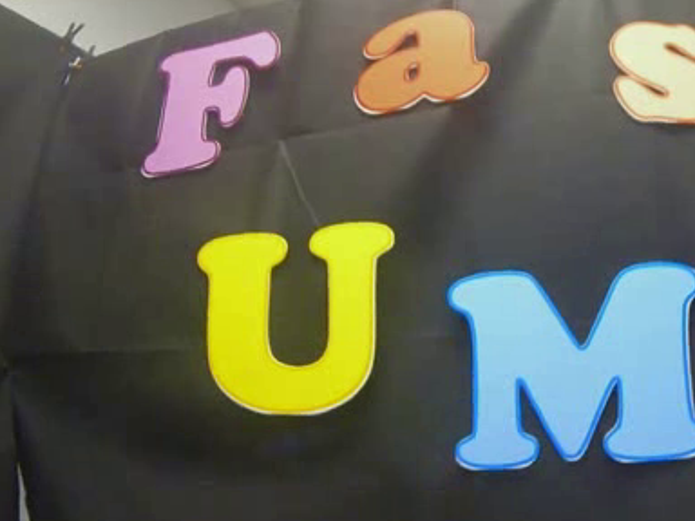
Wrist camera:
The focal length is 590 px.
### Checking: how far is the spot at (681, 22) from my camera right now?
90 cm

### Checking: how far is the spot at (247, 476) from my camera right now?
91 cm

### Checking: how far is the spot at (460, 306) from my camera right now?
86 cm

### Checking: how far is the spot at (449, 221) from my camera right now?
91 cm

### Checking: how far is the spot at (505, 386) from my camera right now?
79 cm

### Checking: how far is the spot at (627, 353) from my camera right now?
74 cm

